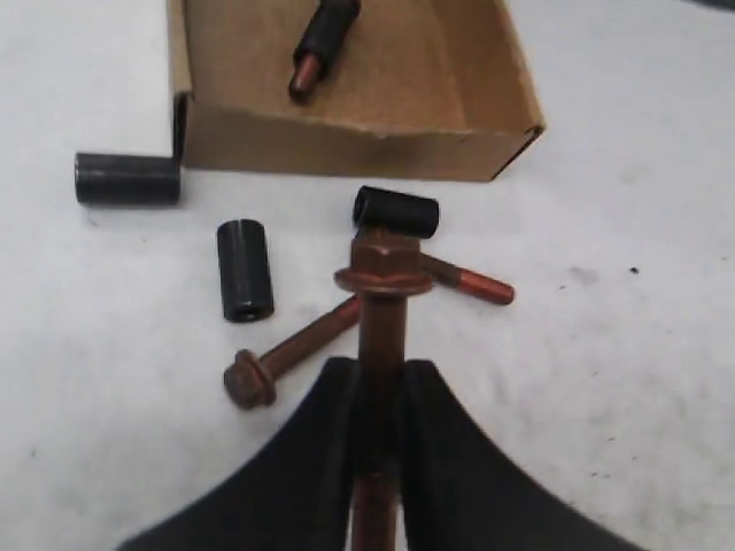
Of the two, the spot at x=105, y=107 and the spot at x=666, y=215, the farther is the spot at x=666, y=215.
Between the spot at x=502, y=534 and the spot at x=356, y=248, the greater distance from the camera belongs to the spot at x=356, y=248.
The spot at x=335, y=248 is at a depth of 10.4 in.
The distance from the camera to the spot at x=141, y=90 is 10.7 in.
